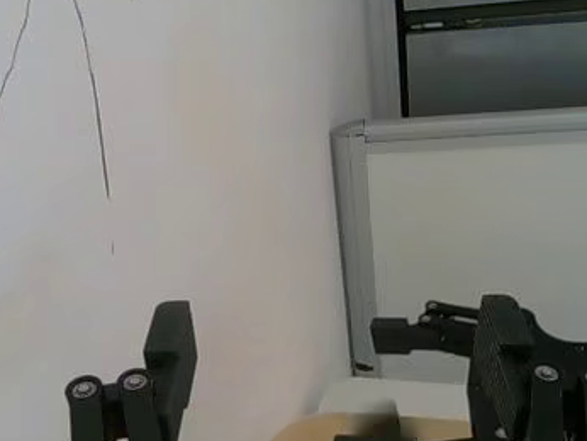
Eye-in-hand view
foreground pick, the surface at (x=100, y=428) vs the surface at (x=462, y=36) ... The surface at (x=100, y=428).
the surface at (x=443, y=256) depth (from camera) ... 82.0 cm.
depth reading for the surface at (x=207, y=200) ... 42.5 cm.
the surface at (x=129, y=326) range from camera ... 33.3 cm.
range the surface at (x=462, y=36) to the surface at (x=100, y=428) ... 115.0 cm.
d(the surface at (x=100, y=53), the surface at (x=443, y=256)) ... 60.0 cm.
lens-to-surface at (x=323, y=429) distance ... 47.7 cm.
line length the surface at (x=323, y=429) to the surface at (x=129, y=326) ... 20.2 cm.
